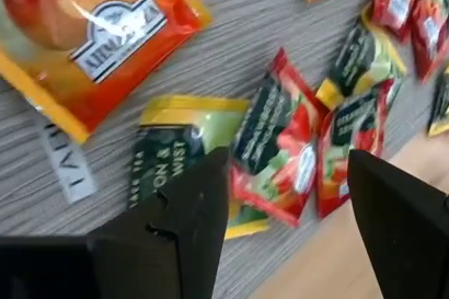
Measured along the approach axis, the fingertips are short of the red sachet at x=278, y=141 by 6 centimeters.
